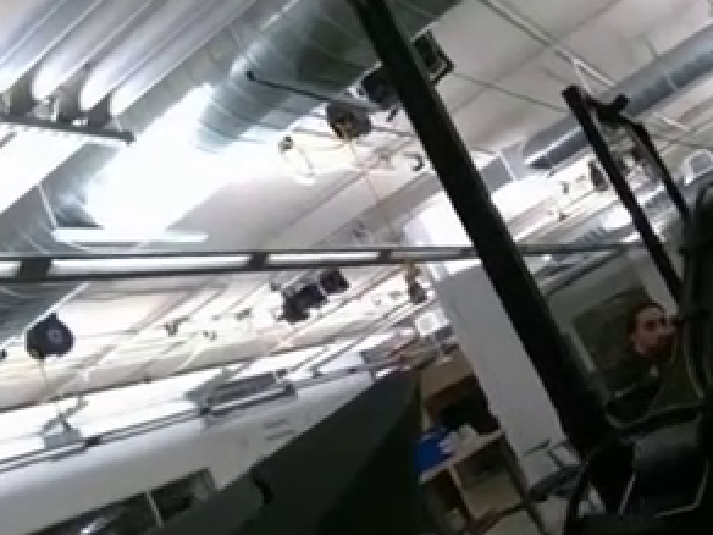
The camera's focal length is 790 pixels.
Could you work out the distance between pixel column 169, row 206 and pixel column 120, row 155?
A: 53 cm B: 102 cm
A: 53 cm

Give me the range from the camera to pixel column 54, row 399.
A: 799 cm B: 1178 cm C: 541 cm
C: 541 cm

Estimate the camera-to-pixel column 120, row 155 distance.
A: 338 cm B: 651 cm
A: 338 cm

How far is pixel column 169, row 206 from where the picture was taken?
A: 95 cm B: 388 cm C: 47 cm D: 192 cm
B: 388 cm

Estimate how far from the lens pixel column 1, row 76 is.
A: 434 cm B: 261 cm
B: 261 cm

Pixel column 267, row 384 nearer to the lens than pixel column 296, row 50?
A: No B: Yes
A: No

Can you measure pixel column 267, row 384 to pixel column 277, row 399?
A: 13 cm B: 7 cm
A: 13 cm

